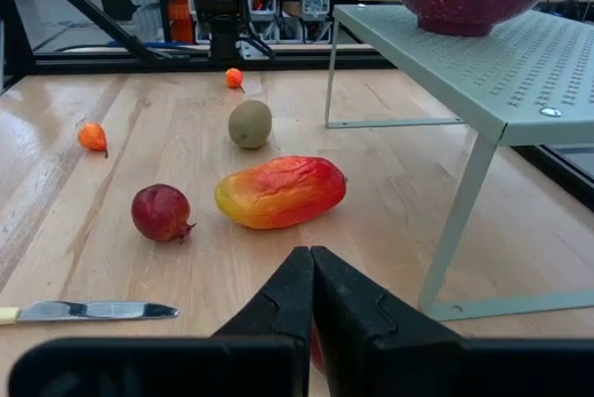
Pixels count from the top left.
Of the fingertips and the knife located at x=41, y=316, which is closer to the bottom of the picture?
the knife located at x=41, y=316

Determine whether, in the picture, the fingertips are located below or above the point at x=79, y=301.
above

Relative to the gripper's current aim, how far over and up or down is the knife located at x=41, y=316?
0.174 meters left, 0.113 meters down

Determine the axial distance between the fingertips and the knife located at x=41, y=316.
about 0.114 meters

